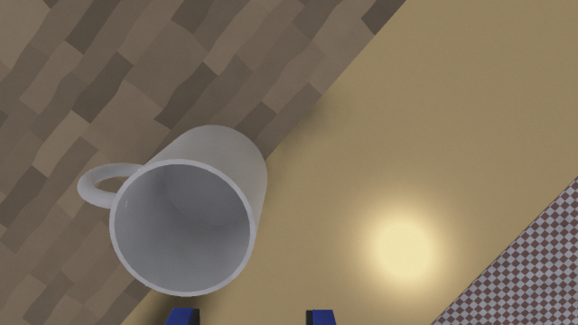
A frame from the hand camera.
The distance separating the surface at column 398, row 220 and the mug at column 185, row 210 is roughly 7 in.
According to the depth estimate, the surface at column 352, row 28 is 15 in from the camera.
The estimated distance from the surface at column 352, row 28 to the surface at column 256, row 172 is 5 in.
